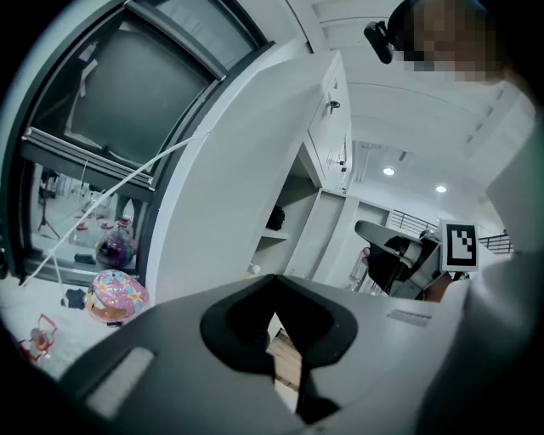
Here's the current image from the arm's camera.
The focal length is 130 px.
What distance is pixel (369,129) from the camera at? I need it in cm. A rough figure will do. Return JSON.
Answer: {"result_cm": 121}
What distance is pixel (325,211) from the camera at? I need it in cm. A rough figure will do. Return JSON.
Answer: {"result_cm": 43}
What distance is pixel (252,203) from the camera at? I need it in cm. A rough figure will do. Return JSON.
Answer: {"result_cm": 20}
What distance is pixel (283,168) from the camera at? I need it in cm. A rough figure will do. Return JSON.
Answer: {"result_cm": 22}
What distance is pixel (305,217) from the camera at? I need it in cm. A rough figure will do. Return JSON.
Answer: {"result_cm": 47}
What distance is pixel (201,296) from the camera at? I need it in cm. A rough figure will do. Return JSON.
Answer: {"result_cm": 6}
